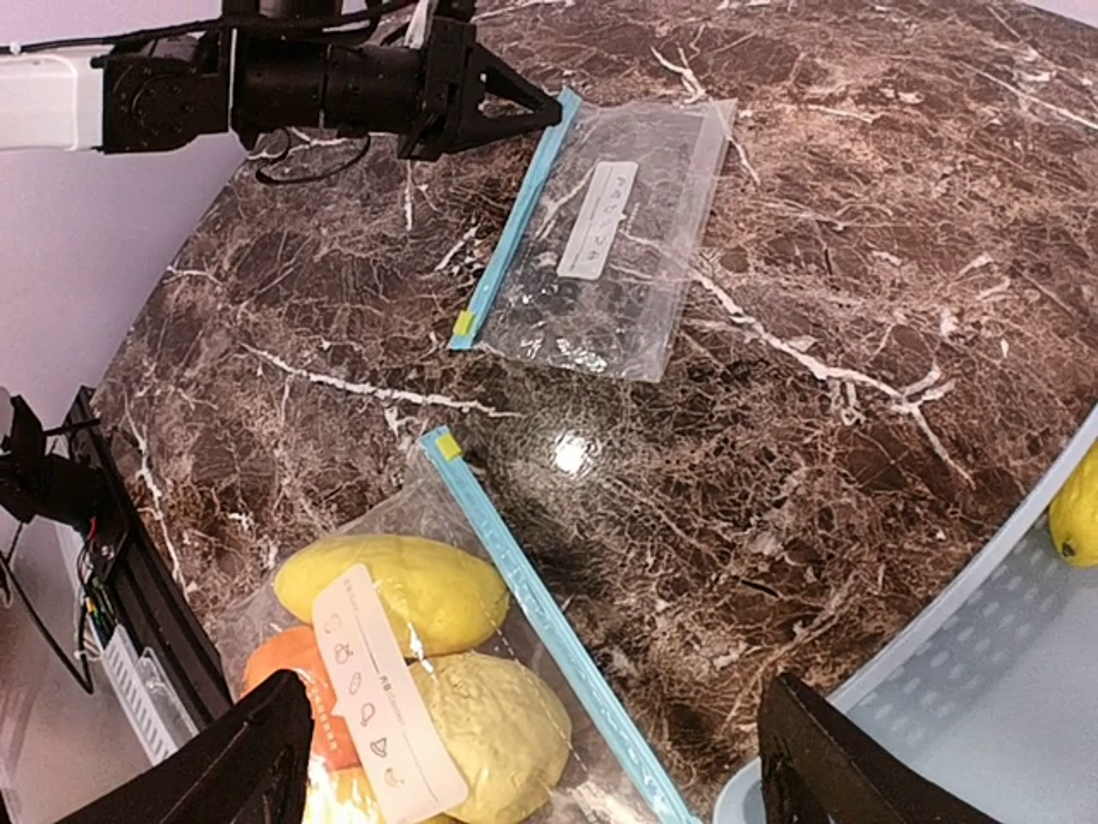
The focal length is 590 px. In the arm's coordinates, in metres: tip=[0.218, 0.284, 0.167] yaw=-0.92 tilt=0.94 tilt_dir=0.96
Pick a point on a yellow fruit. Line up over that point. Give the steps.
Yellow fruit: pixel (443, 596)
Where the gripper would land: (683, 678)
Offset right in the picture ≈ -0.088 m
Offset up in the picture ≈ 0.037 m
Picture right, in the arm's axes = (cos(yaw), sin(yaw)) = (cos(-0.92), sin(-0.92)) = (0.606, -0.796)
Picture up, in the arm's axes = (-sin(yaw), cos(yaw)) = (0.796, 0.606)
Move = offset right * picture right + offset up * picture up = -0.088 * (0.606, -0.796) + 0.037 * (0.796, 0.606) = (-0.024, 0.092) m
Goal = tip + move = (0.218, 0.284) + (-0.024, 0.092) = (0.194, 0.376) m
Distance to move = sqrt((-0.024)^2 + 0.092^2) = 0.095 m
Already lined up (within 0.02 m)? 0.095 >= 0.02, so no
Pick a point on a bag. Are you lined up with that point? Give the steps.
Bag: pixel (580, 287)
Where the gripper would land: (683, 678)
Offset right in the picture ≈ -0.038 m
Offset up in the picture ≈ 0.206 m
Picture right, in the arm's axes = (cos(yaw), sin(yaw)) = (cos(-0.92), sin(-0.92)) = (0.606, -0.796)
Picture up, in the arm's axes = (-sin(yaw), cos(yaw)) = (0.796, 0.606)
Move = offset right * picture right + offset up * picture up = -0.038 * (0.606, -0.796) + 0.206 * (0.796, 0.606) = (0.141, 0.155) m
Goal = tip + move = (0.218, 0.284) + (0.141, 0.155) = (0.359, 0.439) m
Distance to move = sqrt(0.141^2 + 0.155^2) = 0.210 m
Lined up (within 0.02 m)? 0.210 >= 0.02, so no
